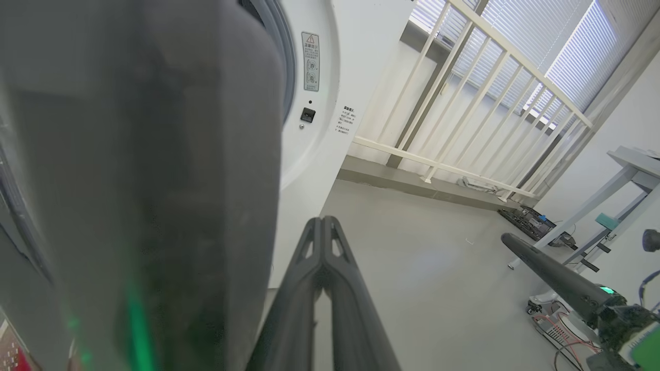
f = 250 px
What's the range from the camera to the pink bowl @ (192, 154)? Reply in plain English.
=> I can't answer that: there isn't a pink bowl in the photo.
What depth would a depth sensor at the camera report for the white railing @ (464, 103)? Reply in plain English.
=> 144cm from the camera.
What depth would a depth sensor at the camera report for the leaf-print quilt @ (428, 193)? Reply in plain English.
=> This photo doesn't show any leaf-print quilt.
